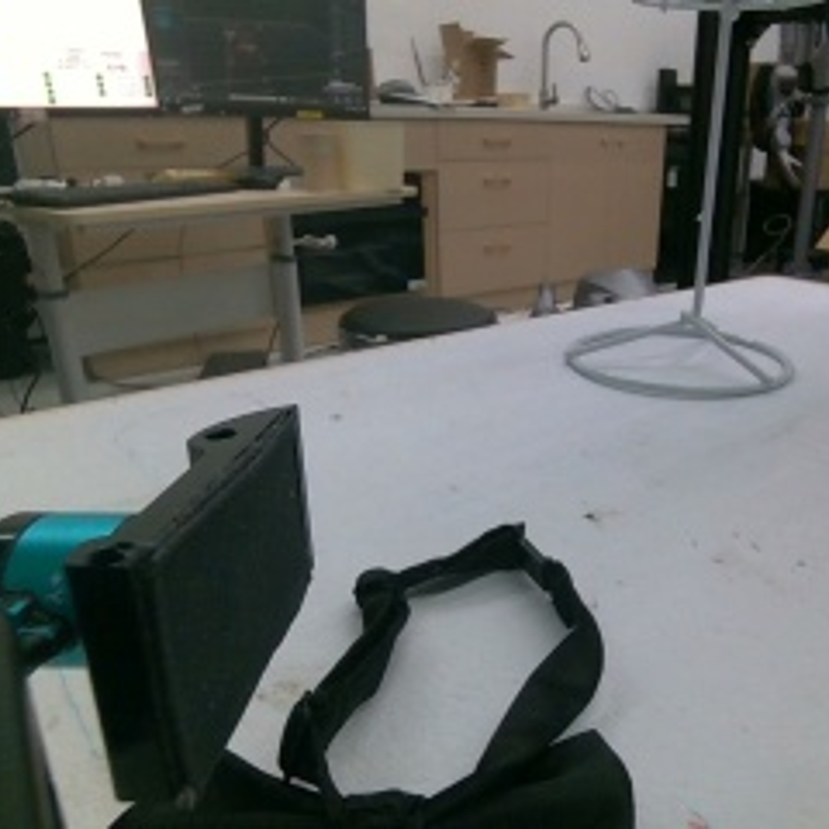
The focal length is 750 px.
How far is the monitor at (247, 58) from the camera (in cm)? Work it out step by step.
Actual span ~ 49.5 cm
Opposite edges: (153, 58), (367, 58)
Span in the image = 367 - 153 = 214 px
Depth = focal length * actual span / span in the image = 750 * 49.5 / 214 = 173.5 cm
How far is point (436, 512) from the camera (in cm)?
28.3
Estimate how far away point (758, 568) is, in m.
0.250
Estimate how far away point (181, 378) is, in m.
2.373
